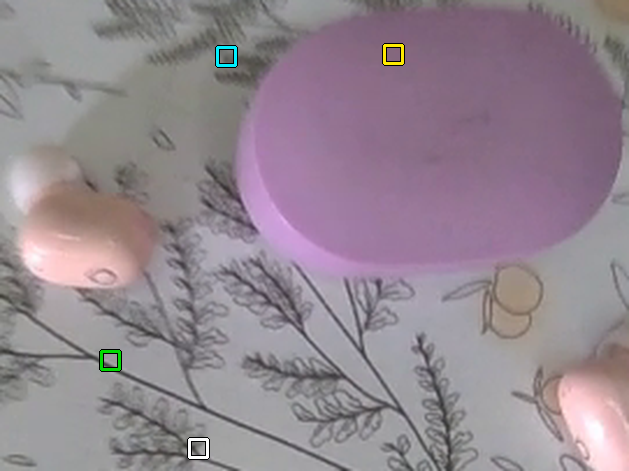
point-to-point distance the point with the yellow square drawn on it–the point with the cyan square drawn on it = 1.4 inches
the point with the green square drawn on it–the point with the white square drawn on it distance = 0.8 inches
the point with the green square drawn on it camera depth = 5.9 inches
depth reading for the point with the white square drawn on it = 6.0 inches
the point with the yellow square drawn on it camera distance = 5.7 inches
